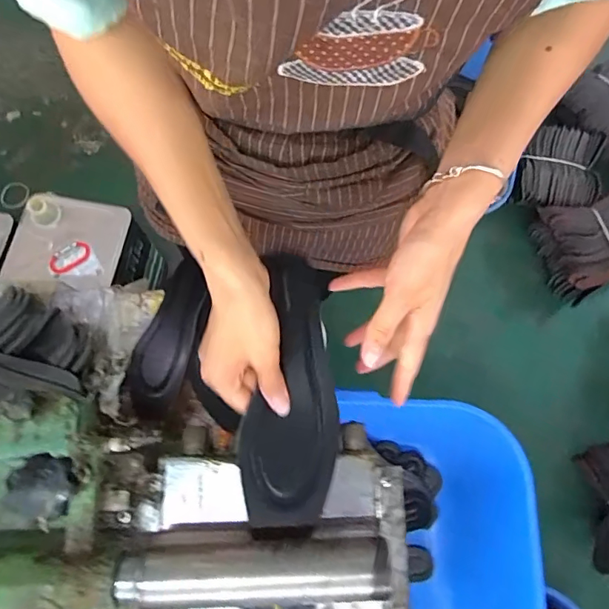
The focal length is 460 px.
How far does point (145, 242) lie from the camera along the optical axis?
1146 millimetres

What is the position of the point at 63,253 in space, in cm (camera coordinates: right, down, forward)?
(-52.8, -11.2, 100.9)

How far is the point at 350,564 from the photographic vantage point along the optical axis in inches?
12.33

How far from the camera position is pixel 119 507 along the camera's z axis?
0.34 metres

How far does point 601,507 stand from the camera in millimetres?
1181

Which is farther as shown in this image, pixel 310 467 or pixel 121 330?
pixel 121 330

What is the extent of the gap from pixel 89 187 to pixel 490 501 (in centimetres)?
136.2

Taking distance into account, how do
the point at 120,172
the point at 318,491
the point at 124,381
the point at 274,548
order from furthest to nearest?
1. the point at 120,172
2. the point at 124,381
3. the point at 318,491
4. the point at 274,548

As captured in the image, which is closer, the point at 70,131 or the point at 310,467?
the point at 310,467

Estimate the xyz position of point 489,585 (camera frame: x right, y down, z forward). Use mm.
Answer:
(282, 428, 730)

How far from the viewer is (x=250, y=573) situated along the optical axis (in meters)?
0.31

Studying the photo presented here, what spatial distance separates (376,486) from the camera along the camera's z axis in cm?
36.8

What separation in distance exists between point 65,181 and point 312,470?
1406 mm

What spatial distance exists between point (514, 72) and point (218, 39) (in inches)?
8.05

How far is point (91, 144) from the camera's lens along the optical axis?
58.16 inches

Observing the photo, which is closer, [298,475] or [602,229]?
[298,475]

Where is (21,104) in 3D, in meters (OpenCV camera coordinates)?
(-0.938, -0.662, 1.507)

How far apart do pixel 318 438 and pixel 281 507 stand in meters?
0.06

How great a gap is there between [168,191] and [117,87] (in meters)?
0.08

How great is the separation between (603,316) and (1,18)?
219.4 cm

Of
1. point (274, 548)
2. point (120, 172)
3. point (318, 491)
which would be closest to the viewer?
point (274, 548)

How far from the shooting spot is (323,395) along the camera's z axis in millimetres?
385

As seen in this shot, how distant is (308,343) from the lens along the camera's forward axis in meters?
0.39
